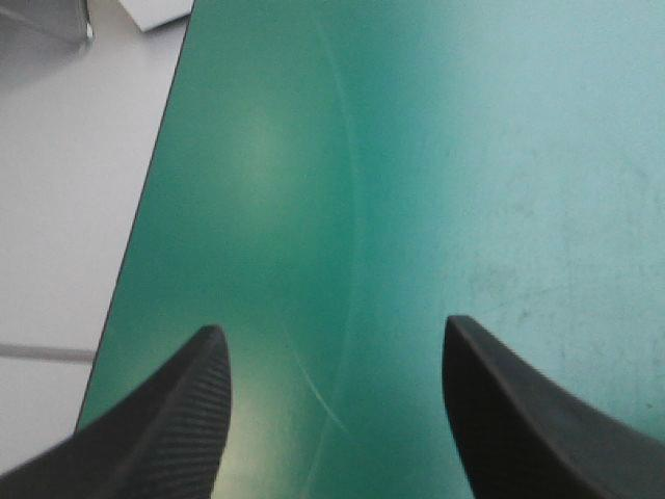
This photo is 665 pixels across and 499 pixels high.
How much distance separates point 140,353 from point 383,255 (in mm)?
210

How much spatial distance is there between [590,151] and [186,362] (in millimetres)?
392

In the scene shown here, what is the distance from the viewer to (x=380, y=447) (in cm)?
35.7

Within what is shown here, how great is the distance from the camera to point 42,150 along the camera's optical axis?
52.2 centimetres

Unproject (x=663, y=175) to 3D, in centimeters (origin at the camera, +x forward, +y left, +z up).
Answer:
(38.6, -24.9, 3.6)

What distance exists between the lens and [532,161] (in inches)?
16.15

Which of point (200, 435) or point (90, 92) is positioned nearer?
point (200, 435)

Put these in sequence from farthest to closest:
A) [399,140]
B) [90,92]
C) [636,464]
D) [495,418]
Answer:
[90,92]
[399,140]
[495,418]
[636,464]

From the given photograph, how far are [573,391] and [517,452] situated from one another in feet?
1.025

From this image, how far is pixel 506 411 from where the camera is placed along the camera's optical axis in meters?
0.081

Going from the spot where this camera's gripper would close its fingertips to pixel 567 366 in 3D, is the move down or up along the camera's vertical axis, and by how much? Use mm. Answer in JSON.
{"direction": "down", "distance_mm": 65}

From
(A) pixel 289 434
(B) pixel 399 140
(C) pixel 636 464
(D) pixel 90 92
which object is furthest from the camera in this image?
(D) pixel 90 92

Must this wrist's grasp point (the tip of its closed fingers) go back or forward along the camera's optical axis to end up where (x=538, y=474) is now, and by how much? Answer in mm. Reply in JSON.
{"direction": "back", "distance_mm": 51}

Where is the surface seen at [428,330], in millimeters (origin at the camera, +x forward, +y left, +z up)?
(379, -74, -78)

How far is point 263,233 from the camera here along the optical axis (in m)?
0.433

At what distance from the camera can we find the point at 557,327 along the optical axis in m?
0.363

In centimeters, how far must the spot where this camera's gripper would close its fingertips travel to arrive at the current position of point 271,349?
28.7

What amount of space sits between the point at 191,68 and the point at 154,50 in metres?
0.060

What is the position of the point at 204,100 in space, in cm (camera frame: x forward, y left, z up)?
(49.9, 12.0, 12.0)

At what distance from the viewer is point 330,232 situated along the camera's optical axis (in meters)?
0.421

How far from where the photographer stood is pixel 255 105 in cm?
48.4

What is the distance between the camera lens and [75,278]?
45.6 cm

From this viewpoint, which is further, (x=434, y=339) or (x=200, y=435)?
(x=434, y=339)

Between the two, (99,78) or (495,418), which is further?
(99,78)

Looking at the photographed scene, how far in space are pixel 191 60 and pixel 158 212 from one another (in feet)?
0.545

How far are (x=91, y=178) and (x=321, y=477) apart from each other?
1.118 feet

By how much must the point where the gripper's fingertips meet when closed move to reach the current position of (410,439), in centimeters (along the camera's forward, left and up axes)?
(23.5, -5.5, -11.6)
